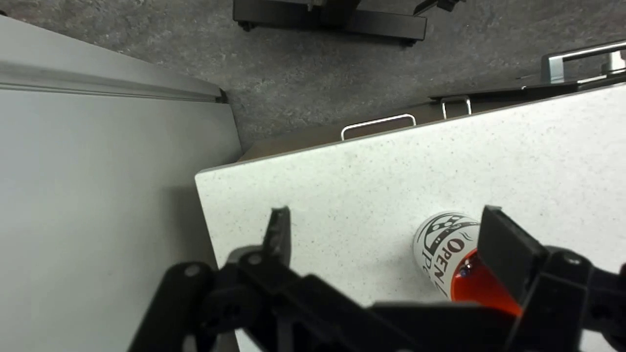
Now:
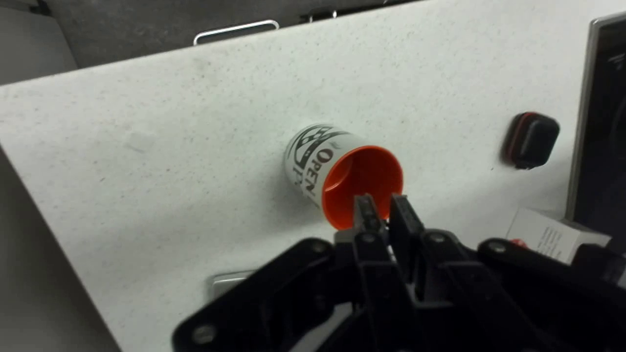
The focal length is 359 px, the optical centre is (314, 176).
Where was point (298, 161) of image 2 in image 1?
[428, 246]
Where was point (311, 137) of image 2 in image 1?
[442, 224]
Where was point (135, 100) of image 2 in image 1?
[296, 184]
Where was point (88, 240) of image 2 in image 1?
hidden
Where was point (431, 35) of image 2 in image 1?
[575, 130]
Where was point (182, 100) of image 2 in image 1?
[331, 185]
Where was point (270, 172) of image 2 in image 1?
[400, 253]
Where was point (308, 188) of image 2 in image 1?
[436, 275]
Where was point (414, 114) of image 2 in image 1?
[555, 207]
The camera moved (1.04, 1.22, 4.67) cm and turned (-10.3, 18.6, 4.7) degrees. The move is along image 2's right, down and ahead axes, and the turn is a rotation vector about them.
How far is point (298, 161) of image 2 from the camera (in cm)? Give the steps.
Match in image 1: (428, 246)
Lens distortion: small
With the camera's turn undone = (428, 246) rotated by (10.3, -18.6, -4.7) degrees = (309, 174)
Shift in y = 174 − 161 = 13 px
Pixels from centre = 174 − 176 = -2 px
Depth = (focal length × move down − pixels from centre × move ahead) / shift = (359 × 1.22 − (-2) × 4.67) / 13 = (437.98 − (-9.34)) / 13 = 447.32 / 13 = 34.4 cm
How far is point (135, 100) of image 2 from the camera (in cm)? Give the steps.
Match in image 1: (296, 184)
Lens distortion: small
With the camera's turn undone = (296, 184) rotated by (10.3, -18.6, -4.7) degrees = (170, 123)
Shift in x = 170 − 135 = 35 px
Pixels from centre = 170 − 314 = -144 px
Depth = (focal length × move right − pixels from centre × move ahead) / shift = (359 × 1.04 − (-144) × 4.67) / 35 = (373.36 − (-672.48)) / 35 = 1045.84 / 35 = 29.9 cm
